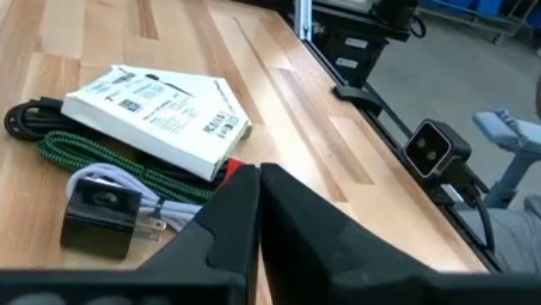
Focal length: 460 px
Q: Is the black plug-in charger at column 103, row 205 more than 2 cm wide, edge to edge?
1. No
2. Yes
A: 2
